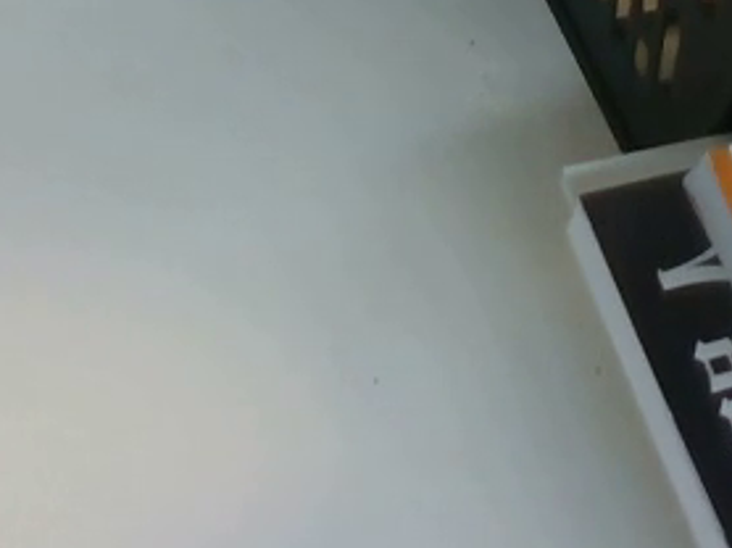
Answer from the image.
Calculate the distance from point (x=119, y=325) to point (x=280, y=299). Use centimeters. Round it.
4 cm
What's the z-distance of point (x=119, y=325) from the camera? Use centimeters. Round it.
42 cm
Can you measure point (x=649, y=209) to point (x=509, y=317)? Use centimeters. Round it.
7 cm
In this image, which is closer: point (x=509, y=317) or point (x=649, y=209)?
point (x=649, y=209)
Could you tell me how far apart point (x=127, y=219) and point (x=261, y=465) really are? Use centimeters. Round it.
8 cm
